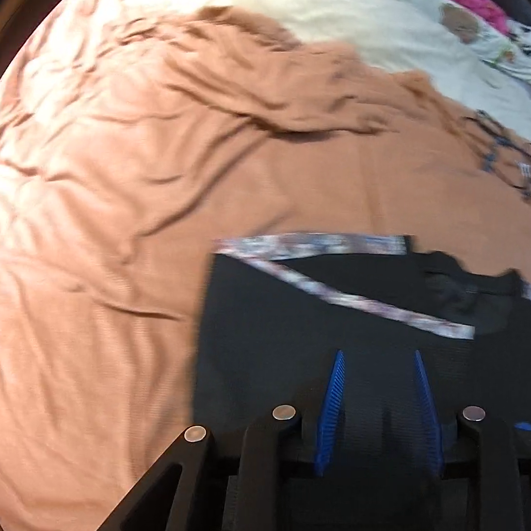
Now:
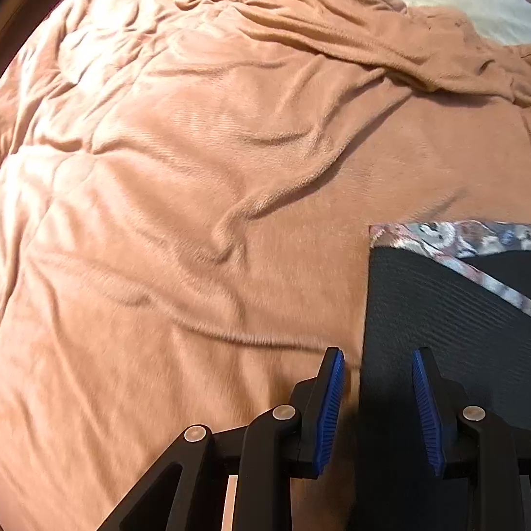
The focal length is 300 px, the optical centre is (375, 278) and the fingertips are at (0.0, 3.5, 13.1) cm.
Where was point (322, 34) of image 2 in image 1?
[213, 86]
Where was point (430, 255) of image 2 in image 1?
[239, 258]
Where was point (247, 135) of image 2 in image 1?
[146, 176]
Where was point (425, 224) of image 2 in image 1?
[253, 238]
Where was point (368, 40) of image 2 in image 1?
[242, 92]
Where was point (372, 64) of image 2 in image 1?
[242, 113]
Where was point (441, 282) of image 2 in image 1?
[253, 275]
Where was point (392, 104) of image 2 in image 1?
[248, 147]
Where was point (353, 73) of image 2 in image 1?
[225, 122]
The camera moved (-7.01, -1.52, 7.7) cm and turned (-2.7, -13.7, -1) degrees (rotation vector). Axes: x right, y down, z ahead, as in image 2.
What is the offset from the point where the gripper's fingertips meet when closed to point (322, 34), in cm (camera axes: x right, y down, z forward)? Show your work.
Same point in image 1: (213, 86)
Lens distortion: too large to triangulate
Estimated depth ≈ 19.8 cm
Right of the camera ≈ -4.7 cm
Down from the camera ≈ -21.7 cm
From the fingertips = (right, down, depth) - fingertips = (-4.7, -21.7, 19.8) - (0.0, 3.5, 13.1) = (-4.7, -25.2, 6.7) cm
Between the fingers? no
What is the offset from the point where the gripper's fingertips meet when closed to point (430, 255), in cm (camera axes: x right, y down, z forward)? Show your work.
Same point in image 1: (239, 258)
Lens distortion: too large to triangulate
Estimated depth ≈ 15.2 cm
Right of the camera = (x - centre x) × depth / focal length = (430 - 375) × 15.2 / 300 = 2.8 cm
Down from the camera = (y - centre y) × depth / focal length = (255 - 278) × 15.2 / 300 = -1.2 cm
From the fingertips = (right, down, depth) - fingertips = (2.8, -1.2, 15.2) - (0.0, 3.5, 13.1) = (2.8, -4.7, 2.1) cm
Between the fingers? no
